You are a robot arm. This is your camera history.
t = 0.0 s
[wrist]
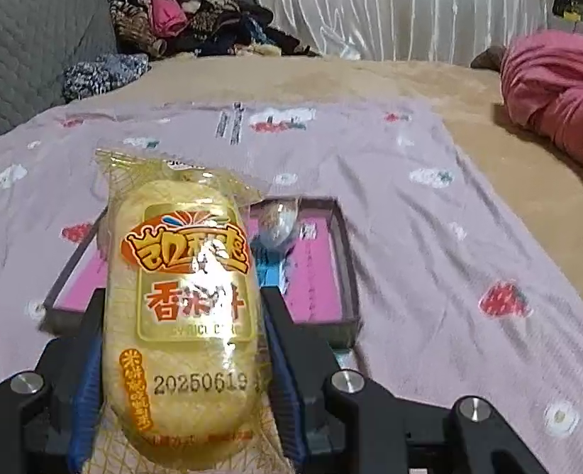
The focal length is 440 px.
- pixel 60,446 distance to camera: 60 mm
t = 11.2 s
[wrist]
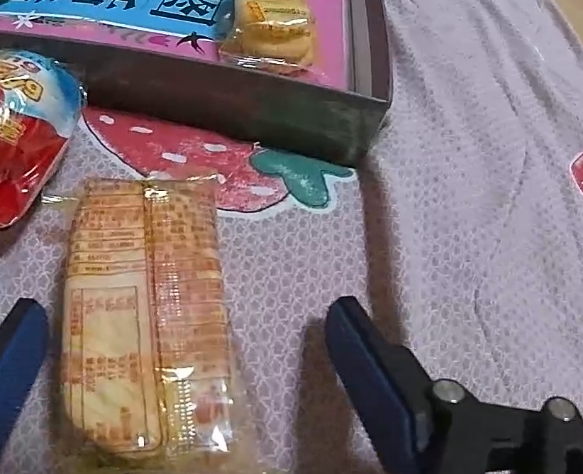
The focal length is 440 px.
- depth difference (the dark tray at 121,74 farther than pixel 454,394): 78 mm
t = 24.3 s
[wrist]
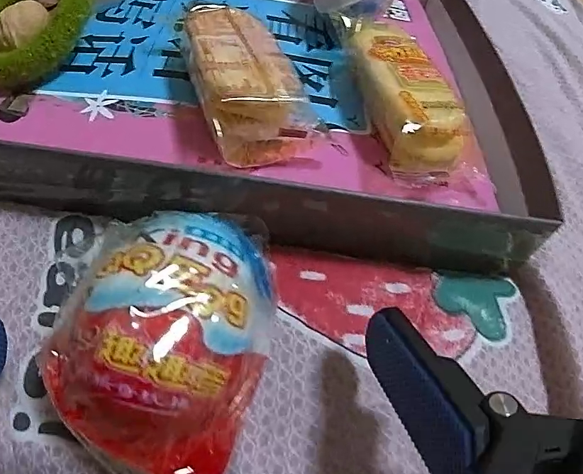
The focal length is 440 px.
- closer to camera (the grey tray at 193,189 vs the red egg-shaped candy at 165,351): the red egg-shaped candy
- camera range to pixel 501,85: 203 mm
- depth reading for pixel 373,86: 181 mm
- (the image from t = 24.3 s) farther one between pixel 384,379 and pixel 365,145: pixel 365,145
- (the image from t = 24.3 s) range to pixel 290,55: 217 mm
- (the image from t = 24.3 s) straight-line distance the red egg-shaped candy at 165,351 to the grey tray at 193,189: 63 mm
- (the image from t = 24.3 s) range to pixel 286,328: 139 mm
